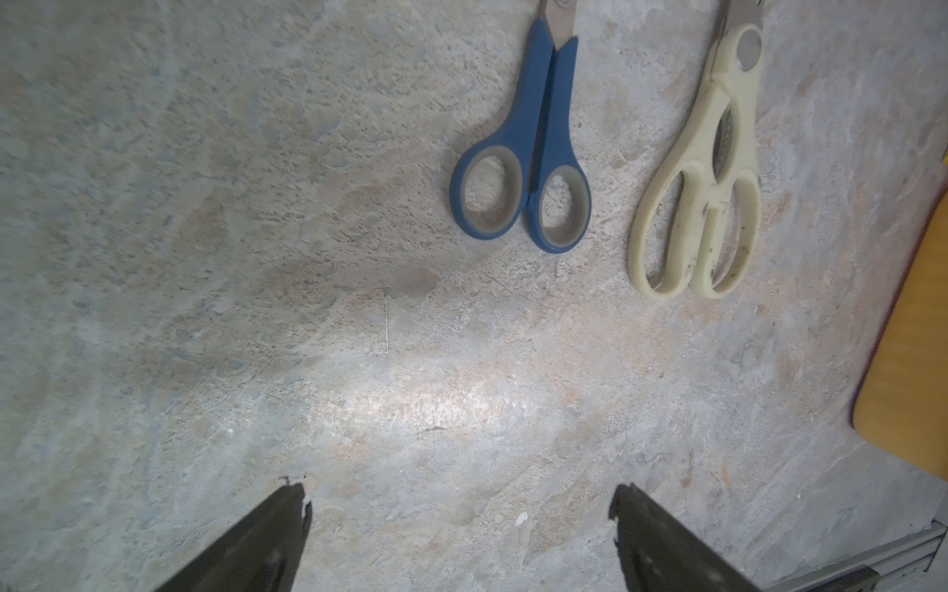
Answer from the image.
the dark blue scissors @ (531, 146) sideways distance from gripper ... 0.028 m right
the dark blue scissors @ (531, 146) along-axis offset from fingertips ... 0.083 m
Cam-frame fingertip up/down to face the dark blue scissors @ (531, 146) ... Up
